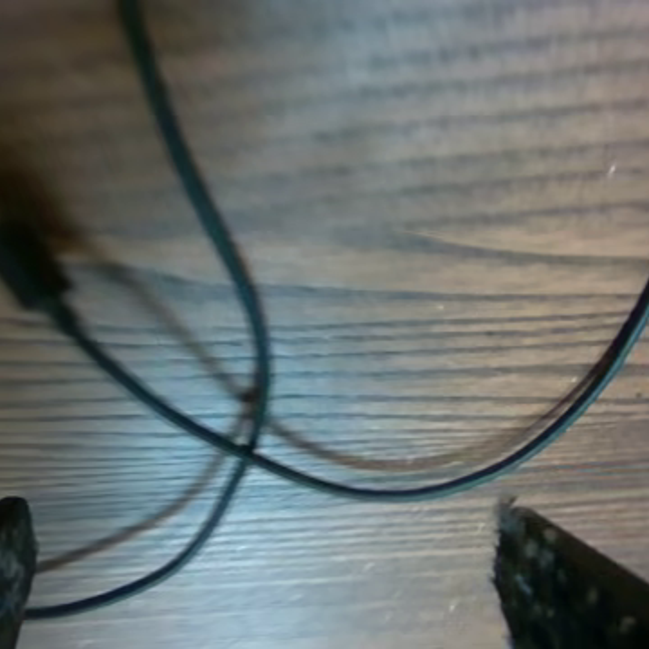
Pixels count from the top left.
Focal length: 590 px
if the hand moves 0.9 inches straight ahead, does it still fall short of the small plug
Return a boolean.
true
Q: lateral offset of the small plug from the end effector's fingertips. Tell me briefly.
For the small plug: 2.2 inches left.
up or down, tool frame, gripper line to the small plug, how far
Tell me briefly.
The small plug is 1.3 inches up.
